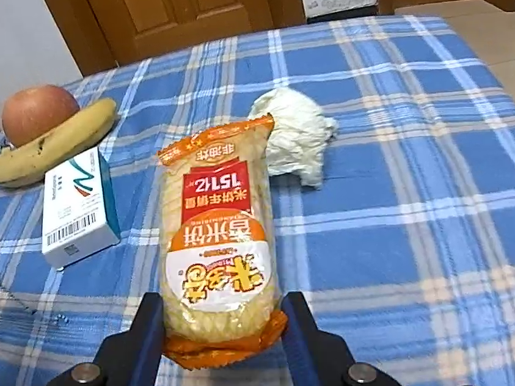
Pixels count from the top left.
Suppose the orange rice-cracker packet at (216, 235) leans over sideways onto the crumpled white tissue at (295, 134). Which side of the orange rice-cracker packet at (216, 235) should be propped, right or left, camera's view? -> Right.
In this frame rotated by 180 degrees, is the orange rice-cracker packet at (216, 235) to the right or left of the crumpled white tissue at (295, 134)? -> Right.
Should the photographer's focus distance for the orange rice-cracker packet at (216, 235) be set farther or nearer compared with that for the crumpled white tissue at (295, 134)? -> Nearer.
